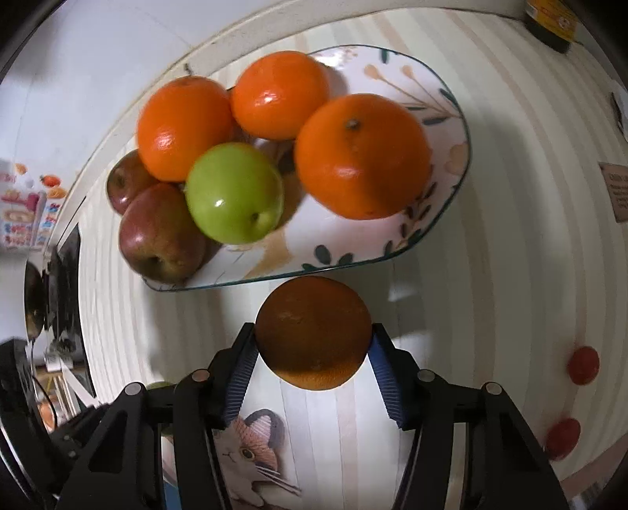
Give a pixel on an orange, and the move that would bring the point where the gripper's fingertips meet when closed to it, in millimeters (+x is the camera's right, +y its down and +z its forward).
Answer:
(311,337), offset (-1, -9, -35)

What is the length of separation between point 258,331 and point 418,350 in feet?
0.284

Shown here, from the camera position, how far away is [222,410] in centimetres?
6.2

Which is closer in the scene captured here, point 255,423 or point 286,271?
point 286,271

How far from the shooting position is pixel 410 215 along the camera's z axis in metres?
0.108

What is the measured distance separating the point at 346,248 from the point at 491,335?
9.7 cm

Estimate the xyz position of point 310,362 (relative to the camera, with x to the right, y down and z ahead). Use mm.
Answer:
(-1, 39, 94)

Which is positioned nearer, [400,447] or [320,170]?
[320,170]

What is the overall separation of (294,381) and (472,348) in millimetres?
99

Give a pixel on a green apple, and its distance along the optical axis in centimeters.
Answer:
[233, 192], 10.6 centimeters

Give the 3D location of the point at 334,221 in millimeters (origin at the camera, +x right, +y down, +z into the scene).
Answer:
(12, -25, 133)

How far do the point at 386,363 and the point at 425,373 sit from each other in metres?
0.017

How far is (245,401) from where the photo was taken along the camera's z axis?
6.31 inches

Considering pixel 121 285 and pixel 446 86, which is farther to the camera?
pixel 121 285

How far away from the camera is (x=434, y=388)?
66 millimetres

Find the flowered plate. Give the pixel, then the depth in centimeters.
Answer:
(431,98), 10.2 centimeters

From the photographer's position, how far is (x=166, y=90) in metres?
0.108

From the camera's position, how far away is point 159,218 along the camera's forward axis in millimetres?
118

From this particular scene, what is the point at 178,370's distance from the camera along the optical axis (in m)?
0.190

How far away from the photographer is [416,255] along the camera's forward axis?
0.125 meters
